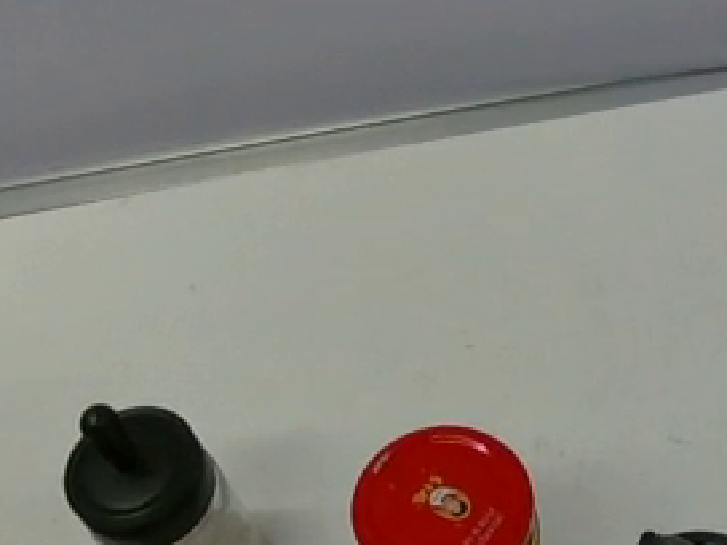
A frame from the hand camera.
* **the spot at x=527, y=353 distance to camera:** 569 millimetres
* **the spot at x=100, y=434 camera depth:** 411 millimetres
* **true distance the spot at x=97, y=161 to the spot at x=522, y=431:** 384 millimetres
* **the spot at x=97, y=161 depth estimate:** 758 millimetres
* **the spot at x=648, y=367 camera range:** 548 millimetres
